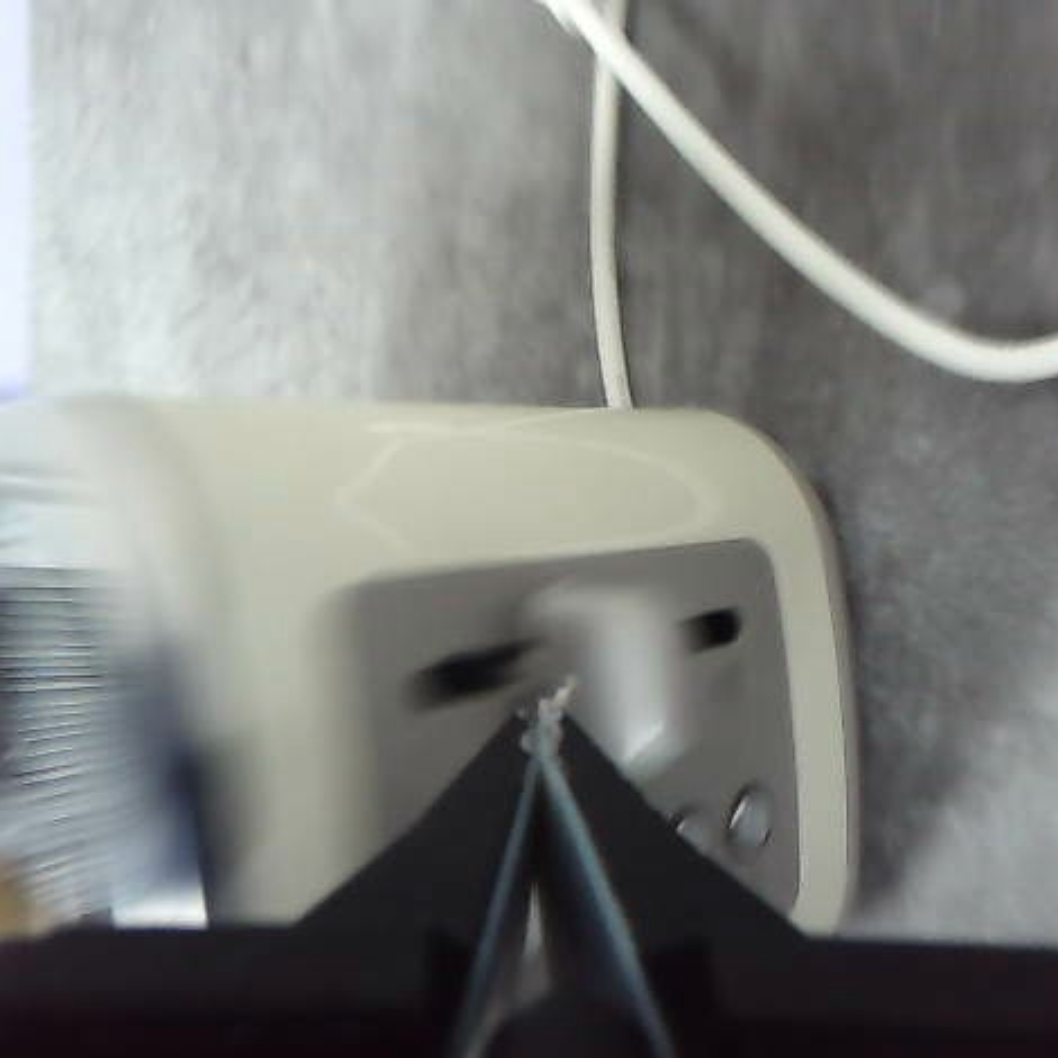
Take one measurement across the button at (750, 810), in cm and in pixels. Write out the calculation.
True size ≈ 1.4 cm
Opposite edges: (750, 786), (750, 852)
Apparent size = 852 − 786 = 66 px
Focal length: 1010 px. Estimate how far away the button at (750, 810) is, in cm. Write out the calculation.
Depth = focal length × true size / apparent size = 1010 × 1.4 / 66 = 21.4 cm
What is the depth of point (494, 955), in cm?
8.7
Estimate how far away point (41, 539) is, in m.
0.16
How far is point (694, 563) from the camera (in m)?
0.21
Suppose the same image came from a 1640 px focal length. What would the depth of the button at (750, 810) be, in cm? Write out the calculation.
Depth = focal length × true size / apparent size = 1640 × 1.4 / 66 = 34.8 cm
